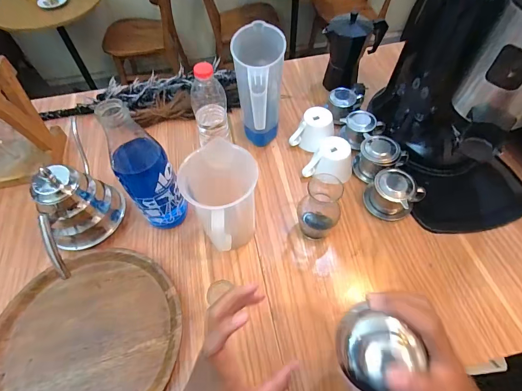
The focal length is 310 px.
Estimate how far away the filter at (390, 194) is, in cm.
57.9
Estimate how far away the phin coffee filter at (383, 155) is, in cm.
63.1
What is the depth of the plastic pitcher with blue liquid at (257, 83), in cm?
63.7
